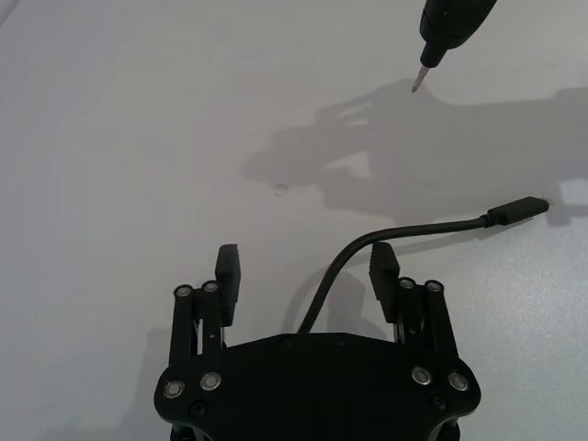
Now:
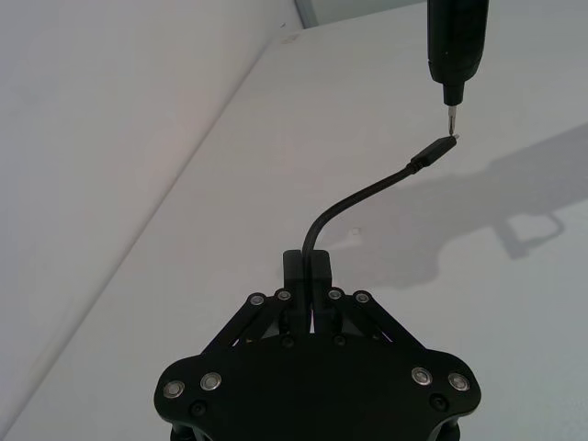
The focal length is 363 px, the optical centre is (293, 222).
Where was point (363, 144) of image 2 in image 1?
[300, 44]
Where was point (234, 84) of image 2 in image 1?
out of view
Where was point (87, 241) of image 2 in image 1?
out of view
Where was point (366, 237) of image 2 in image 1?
[308, 194]
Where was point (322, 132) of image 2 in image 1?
[238, 14]
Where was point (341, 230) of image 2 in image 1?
[269, 178]
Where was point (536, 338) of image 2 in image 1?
[538, 362]
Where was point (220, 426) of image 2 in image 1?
on the gripper
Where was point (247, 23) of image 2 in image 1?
out of view
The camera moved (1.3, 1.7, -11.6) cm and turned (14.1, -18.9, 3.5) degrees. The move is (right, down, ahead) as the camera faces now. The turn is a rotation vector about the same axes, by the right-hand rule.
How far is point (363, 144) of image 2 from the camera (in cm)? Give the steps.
Same point in image 1: (300, 44)
Lens distortion: small
Corrected for the turn = (300, 44) rotated by (-14.1, 18.9, -3.5) degrees = (411, 135)
Shift in x = 411 − 363 = 48 px
Pixels from centre = 411 − 293 = 118 px
Depth = (focal length × move right − pixels from centre × move ahead) / shift = (363 × 1.3 − 118 × (-11.6)) / 48 = (471.9 − (-1368.8)) / 48 = 1840.7 / 48 = 38.3 cm
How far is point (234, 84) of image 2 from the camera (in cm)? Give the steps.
Same point in image 1: out of view, so can't triangulate
Estimated depth ≈ 62.5 cm
